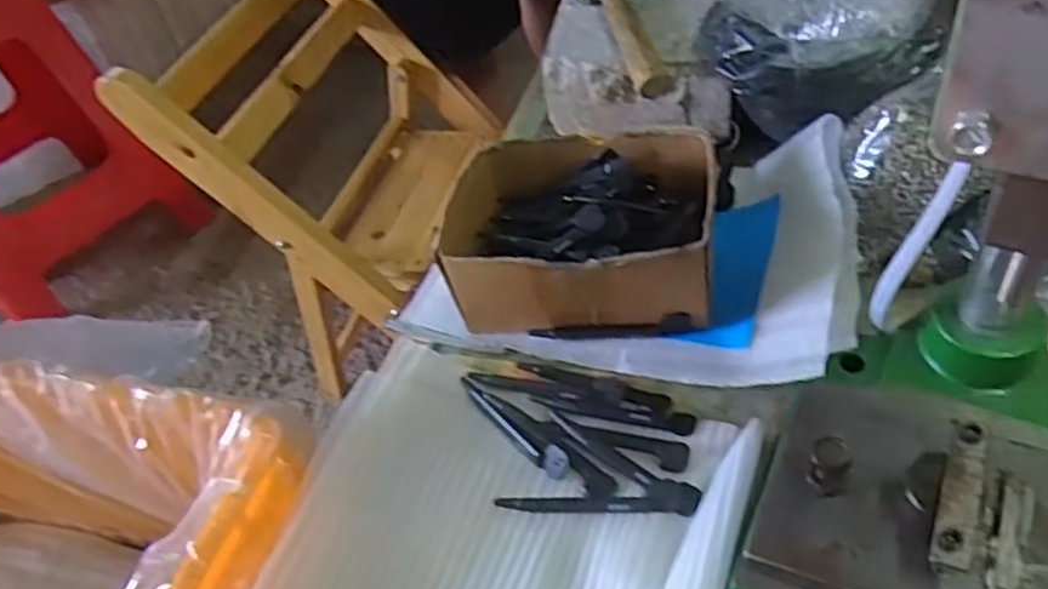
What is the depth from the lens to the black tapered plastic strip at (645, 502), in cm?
42.3
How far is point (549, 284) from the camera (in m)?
0.479
